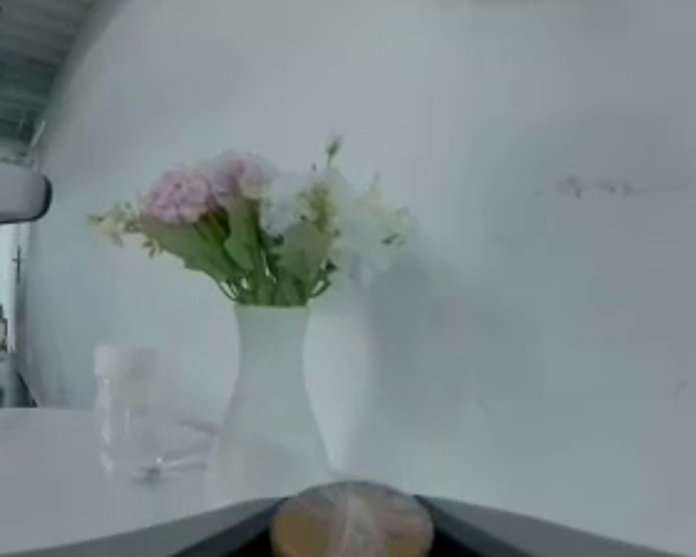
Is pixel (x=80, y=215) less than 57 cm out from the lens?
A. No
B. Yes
A
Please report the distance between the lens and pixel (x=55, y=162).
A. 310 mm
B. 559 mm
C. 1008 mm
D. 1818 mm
D
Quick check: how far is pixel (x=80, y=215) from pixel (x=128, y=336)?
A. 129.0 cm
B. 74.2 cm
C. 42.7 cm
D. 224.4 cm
B
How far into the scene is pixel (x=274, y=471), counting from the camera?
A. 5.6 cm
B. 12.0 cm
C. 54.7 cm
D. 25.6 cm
D
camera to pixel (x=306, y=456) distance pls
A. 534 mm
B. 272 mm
B
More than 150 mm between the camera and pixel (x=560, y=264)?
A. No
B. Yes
B
